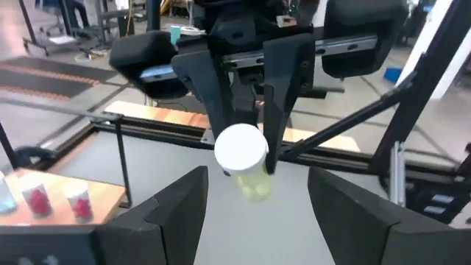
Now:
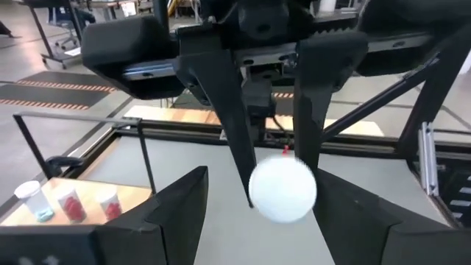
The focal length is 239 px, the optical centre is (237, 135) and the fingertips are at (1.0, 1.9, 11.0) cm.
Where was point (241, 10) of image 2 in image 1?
[219, 22]
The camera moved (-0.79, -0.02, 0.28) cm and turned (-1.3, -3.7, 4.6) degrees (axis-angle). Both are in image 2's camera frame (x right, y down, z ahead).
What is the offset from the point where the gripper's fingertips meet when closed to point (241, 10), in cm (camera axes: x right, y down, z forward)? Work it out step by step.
In image 1: (219, 22)
Lens distortion: small
With the camera's turn undone = (219, 22) rotated by (1.3, 3.7, -4.6) degrees = (225, 17)
Shift in x = 225 - 241 = -16 px
Pixels from centre = 225 - 237 = -12 px
Depth = (focal length * move right - pixels from centre * move ahead) / shift = (239 * (-0.79) - (-12) * 0.28) / (-16) = (-188.81 - (-3.36)) / (-16) = -185.45 / (-16) = 11.6 cm
Right of the camera = (x - centre x) * depth / focal length = (241 - 237) * 11.6 / 239 = 0.2 cm
Down from the camera = (y - centre y) * depth / focal length = (10 - 135) * 11.6 / 239 = -6.1 cm
From the fingertips = (right, down, depth) - fingertips = (0.2, -6.1, 11.6) - (1.0, 1.9, 11.0) = (-0.8, -8.0, 0.6) cm
Would the fingertips close on that exact spot? no
